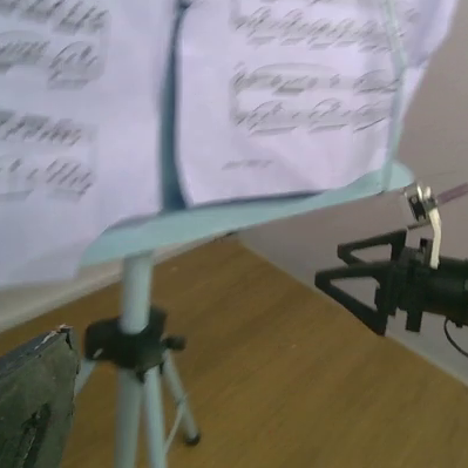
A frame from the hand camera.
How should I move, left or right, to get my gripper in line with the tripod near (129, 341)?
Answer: Pretty sure it's left.
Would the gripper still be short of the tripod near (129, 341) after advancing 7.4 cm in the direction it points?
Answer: yes
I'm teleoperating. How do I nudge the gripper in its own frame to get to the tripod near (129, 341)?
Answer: Go 10.9 cm left, 15.9 cm down and 17.0 cm forward.
